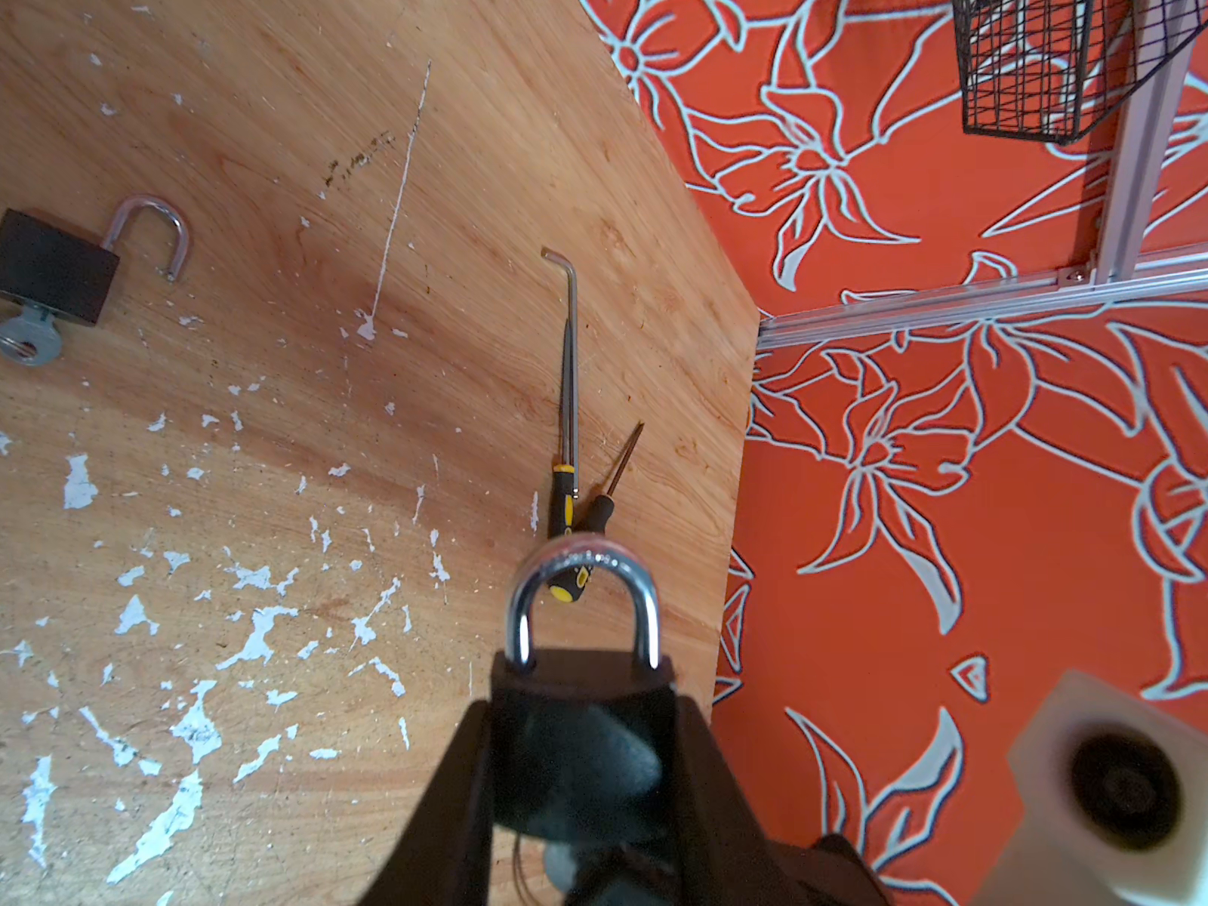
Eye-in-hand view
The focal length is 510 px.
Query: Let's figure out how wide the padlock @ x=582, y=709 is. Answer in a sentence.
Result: My estimate is 1.2 inches.
